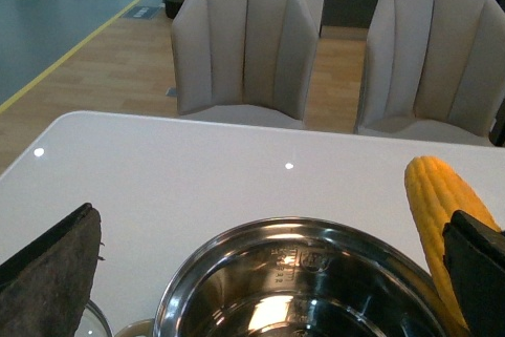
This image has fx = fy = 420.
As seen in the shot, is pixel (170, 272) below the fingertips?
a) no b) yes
b)

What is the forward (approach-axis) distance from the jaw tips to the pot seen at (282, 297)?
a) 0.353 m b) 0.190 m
b)

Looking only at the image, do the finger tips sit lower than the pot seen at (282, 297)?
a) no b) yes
a)

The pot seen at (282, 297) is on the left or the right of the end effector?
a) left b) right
b)

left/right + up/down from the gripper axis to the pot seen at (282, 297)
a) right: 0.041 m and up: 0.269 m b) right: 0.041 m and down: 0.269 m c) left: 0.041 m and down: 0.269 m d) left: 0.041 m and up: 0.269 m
b)

